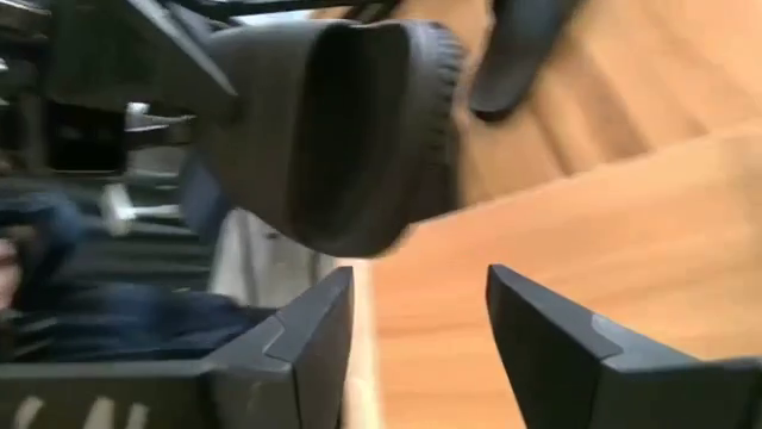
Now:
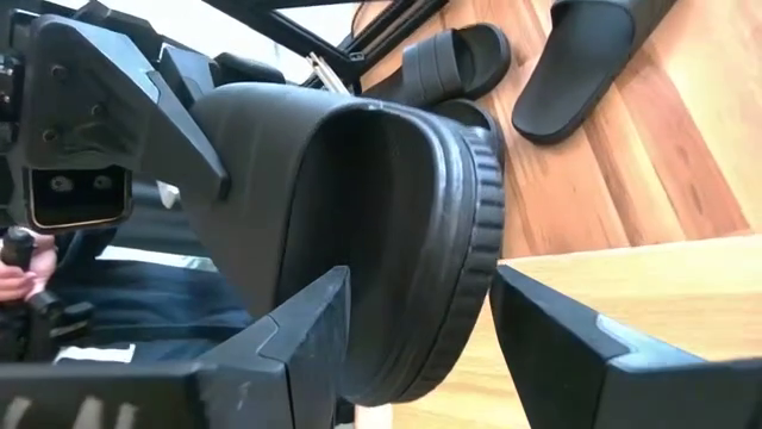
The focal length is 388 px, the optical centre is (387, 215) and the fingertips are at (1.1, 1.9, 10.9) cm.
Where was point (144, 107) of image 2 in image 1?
[163, 41]
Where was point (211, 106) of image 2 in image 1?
[218, 44]
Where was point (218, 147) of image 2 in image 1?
[227, 72]
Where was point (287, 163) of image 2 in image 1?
[292, 76]
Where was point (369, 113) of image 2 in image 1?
[353, 30]
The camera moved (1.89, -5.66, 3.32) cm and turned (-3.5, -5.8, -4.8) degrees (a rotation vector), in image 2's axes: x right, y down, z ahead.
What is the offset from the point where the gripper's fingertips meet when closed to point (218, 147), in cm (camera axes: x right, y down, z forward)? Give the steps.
Match in image 1: (227, 72)
Lens distortion: small
With the camera's turn undone = (227, 72) rotated by (3.5, 5.8, 4.8) degrees = (281, 39)
Shift in y = 39 - 147 = -108 px
Pixels from centre = 39 - 215 = -176 px
Depth = (focal length * move down - pixels from centre * move ahead) / shift = (388 * (-5.66) - (-176) * 3.32) / (-108) = (-2196.08 - (-584.32)) / (-108) = -1611.76 / (-108) = 14.9 cm
Right of the camera = (x - centre x) * depth / focal length = (218 - 387) * 14.9 / 388 = -6.5 cm
Down from the camera = (y - centre y) * depth / focal length = (147 - 215) * 14.9 / 388 = -2.6 cm
From the fingertips = (right, down, depth) - fingertips = (-6.5, -2.6, 14.9) - (1.1, 1.9, 10.9) = (-7.6, -4.5, 4.0) cm
Would the fingertips close on that exact spot? no
